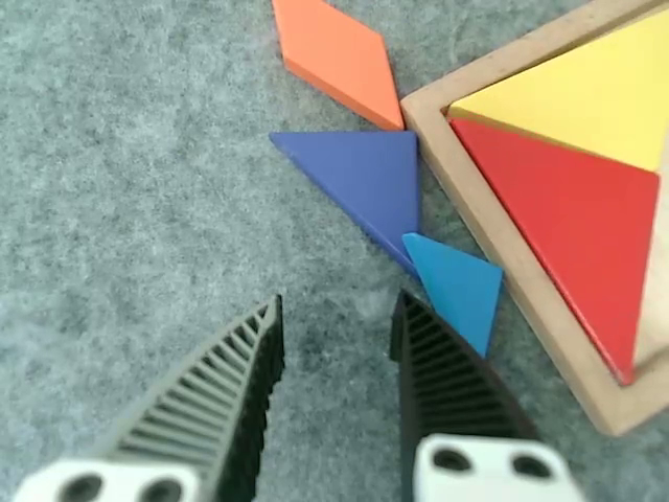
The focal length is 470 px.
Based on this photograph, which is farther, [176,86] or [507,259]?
[176,86]

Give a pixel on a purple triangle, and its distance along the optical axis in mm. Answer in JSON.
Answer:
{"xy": [361, 183], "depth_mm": 146}

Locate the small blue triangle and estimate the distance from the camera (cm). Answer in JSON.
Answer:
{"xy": [455, 288], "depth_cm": 13.9}

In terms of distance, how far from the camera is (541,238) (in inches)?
5.57

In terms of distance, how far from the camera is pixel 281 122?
0.525ft

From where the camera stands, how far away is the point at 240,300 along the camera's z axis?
5.81 inches

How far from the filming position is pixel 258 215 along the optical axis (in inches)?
6.03

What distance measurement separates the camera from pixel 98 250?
5.95 inches

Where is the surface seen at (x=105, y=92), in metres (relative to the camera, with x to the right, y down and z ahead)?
(-0.078, -0.055, 0.162)

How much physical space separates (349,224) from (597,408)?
0.089 metres

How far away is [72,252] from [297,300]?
0.241 feet

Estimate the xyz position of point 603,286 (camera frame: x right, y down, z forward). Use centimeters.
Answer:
(7.9, 1.0, 13.9)

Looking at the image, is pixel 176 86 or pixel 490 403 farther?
pixel 176 86

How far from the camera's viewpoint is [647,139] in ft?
0.486

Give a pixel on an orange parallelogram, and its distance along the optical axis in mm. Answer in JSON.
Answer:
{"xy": [340, 58], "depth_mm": 158}

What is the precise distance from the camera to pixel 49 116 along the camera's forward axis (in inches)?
6.32

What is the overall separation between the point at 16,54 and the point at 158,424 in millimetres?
150

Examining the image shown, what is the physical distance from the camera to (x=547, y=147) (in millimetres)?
147

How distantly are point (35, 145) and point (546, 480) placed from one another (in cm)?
17.3
